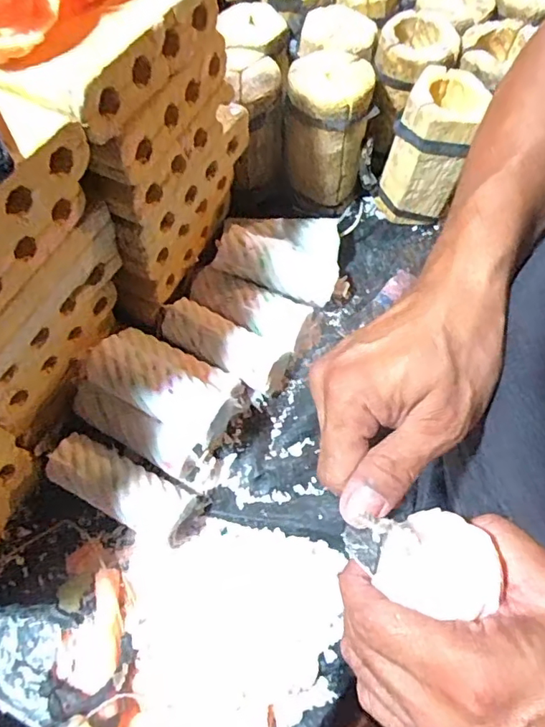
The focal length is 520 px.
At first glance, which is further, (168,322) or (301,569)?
(168,322)

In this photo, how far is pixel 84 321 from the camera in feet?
1.594

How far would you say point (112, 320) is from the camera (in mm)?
535

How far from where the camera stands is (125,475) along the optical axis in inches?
18.98

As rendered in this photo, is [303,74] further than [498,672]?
Yes

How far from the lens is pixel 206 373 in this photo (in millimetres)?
524

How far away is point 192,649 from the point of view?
443mm

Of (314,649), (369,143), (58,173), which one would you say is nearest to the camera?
(58,173)

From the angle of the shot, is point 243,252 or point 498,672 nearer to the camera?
point 498,672

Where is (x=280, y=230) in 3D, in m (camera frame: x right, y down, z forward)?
(0.009, -0.153, 0.593)

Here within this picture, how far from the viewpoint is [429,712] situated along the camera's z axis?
0.619 feet

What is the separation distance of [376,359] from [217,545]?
32.8 centimetres

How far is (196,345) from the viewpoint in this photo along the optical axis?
548 millimetres

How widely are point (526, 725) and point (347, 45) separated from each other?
24.70 inches

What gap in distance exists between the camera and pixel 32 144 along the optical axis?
11.84 inches

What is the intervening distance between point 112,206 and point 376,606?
351 mm

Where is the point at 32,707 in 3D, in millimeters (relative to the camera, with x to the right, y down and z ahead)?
(-205, 294, 440)

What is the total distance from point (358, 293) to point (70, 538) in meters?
0.406

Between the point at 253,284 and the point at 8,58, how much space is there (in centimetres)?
30.7

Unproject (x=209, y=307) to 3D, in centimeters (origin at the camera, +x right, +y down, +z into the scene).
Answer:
(-7.0, -6.2, 57.2)

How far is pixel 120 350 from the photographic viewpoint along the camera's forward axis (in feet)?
1.623

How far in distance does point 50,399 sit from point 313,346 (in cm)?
28.1

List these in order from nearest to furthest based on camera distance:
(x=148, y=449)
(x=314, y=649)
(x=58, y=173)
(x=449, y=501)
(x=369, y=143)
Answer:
(x=449, y=501) < (x=58, y=173) < (x=314, y=649) < (x=148, y=449) < (x=369, y=143)
